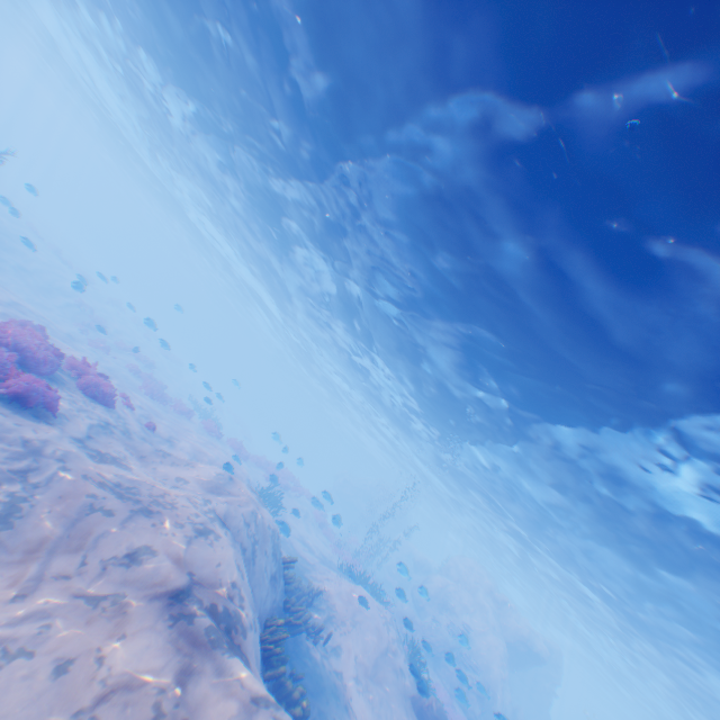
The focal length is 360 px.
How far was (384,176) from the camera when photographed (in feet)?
37.3

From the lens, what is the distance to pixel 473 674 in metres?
21.8

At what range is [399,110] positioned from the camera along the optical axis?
9219 mm

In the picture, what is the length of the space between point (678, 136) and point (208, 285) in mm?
83802

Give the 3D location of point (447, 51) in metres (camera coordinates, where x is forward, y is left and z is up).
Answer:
(7.34, -1.78, 6.30)

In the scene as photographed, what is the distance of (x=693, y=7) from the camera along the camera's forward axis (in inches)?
183

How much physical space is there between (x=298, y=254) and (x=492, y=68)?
655 inches

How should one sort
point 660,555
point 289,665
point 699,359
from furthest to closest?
point 660,555 → point 289,665 → point 699,359

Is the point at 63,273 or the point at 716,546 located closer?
the point at 716,546

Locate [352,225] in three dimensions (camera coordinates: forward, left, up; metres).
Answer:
(14.95, 0.30, 5.58)

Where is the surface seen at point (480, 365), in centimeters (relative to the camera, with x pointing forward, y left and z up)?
(1485, -499, -21)

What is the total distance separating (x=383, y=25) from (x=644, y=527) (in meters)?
18.4

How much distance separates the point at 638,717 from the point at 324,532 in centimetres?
4920

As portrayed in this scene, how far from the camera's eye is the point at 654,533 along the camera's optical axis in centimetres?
1373

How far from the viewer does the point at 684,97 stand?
5.27 metres

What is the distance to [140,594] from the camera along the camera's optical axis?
196 inches

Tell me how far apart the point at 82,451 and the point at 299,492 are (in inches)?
938

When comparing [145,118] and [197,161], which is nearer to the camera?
[197,161]

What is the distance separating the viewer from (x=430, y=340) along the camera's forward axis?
16.8 m

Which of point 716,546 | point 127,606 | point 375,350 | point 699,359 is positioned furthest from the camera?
point 375,350

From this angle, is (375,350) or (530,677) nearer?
(375,350)

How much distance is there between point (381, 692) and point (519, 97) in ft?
58.1

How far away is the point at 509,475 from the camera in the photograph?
21000 mm
